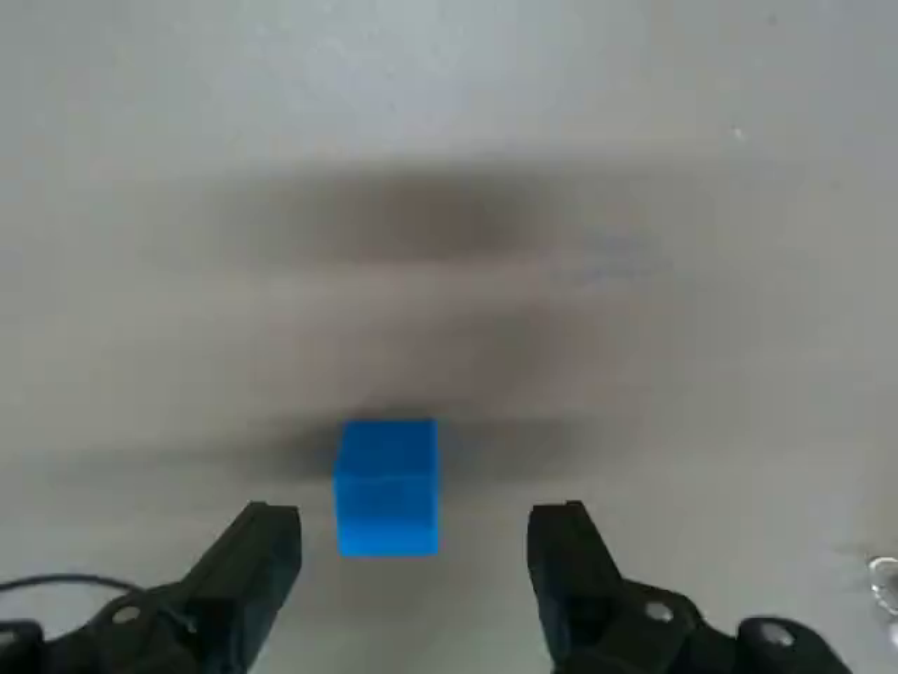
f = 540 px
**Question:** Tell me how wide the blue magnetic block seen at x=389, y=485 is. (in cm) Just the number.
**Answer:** 3.5

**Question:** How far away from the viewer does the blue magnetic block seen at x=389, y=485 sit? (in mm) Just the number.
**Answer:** 178

